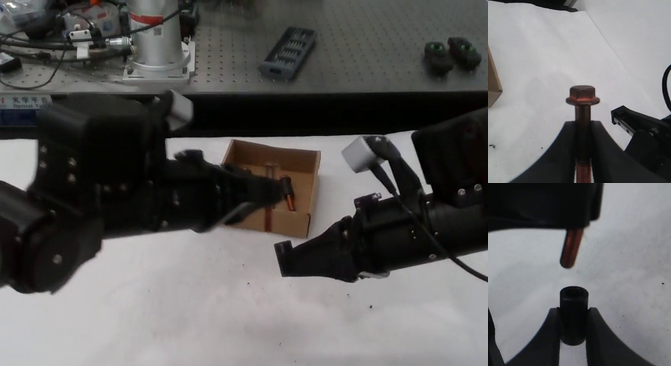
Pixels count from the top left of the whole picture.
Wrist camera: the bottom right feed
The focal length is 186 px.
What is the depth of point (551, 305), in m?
0.330
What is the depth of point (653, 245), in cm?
27.4
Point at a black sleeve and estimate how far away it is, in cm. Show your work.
Location: (574, 316)
Edges: (572, 345), (574, 286)
Size in the image = sqrt((574 - 572)**2 + (345 - 286)**2) = 59 px
Real size ~ 3.6 cm
Distance = focal length * real size / size in the image = 186 * 3.6 / 59 = 11.3 cm
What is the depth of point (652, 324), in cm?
23.3
